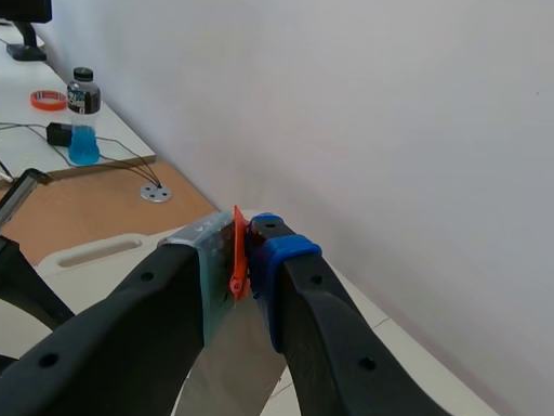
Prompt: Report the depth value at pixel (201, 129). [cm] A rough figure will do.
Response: 99 cm

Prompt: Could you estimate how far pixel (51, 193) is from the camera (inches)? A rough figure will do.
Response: 36 in

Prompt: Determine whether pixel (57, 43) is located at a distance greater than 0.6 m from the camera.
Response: yes

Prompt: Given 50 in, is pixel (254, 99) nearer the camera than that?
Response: yes

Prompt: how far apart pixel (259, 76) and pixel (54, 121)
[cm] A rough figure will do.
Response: 64 cm

